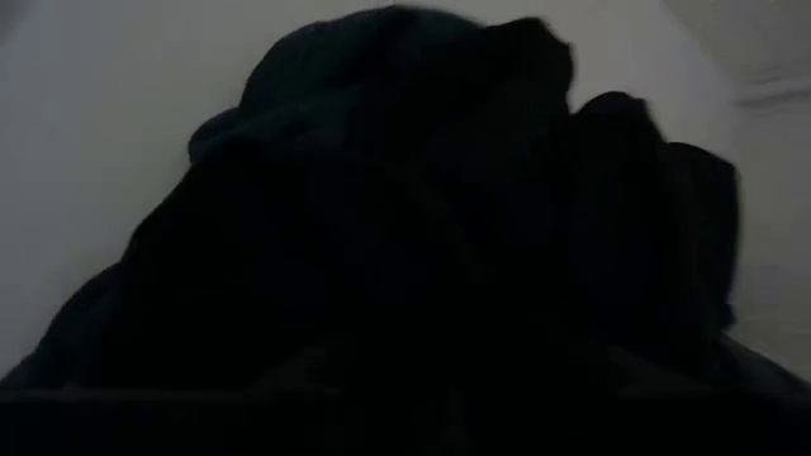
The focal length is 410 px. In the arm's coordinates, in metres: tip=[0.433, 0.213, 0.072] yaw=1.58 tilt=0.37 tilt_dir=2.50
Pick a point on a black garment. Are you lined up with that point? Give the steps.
Black garment: pixel (423, 267)
Going straight down, the gripper lands at: (446, 303)
Offset right in the picture ≈ -0.009 m
Offset up in the picture ≈ 0.012 m
Picture right, in the arm's axes = (cos(yaw), sin(yaw)) = (cos(1.58), sin(1.58)) = (-0.009, 1.000)
Picture up, in the arm's axes = (-sin(yaw), cos(yaw)) = (-1.000, -0.009)
Move = offset right * picture right + offset up * picture up = -0.009 * (-0.009, 1.000) + 0.012 * (-1.000, -0.009) = (-0.012, -0.009) m
Goal = tip + move = (0.433, 0.213) + (-0.012, -0.009) = (0.421, 0.204) m
Distance to move = sqrt((-0.012)^2 + (-0.009)^2) = 0.015 m
Lined up (within 0.02 m)? 0.015 < 0.02, so yes
